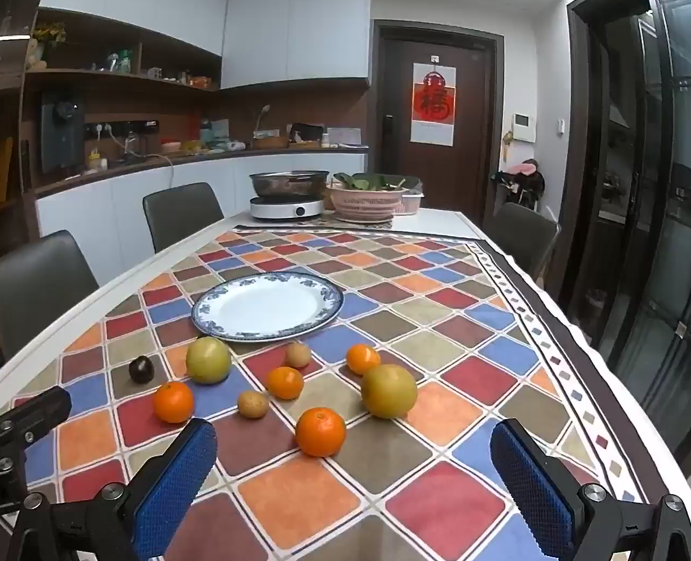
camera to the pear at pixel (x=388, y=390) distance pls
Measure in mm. 257
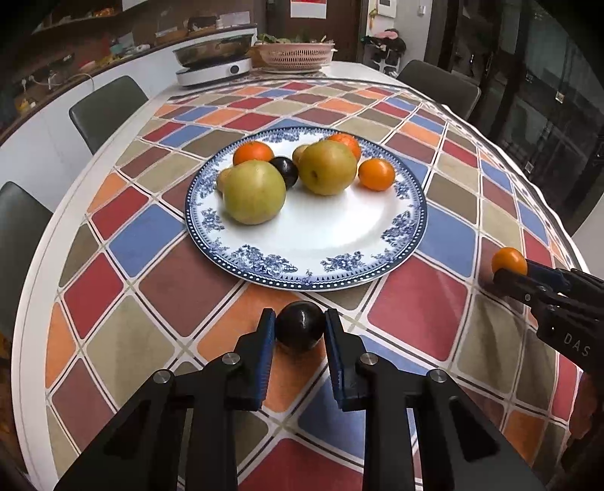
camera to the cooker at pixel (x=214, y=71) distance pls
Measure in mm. 464
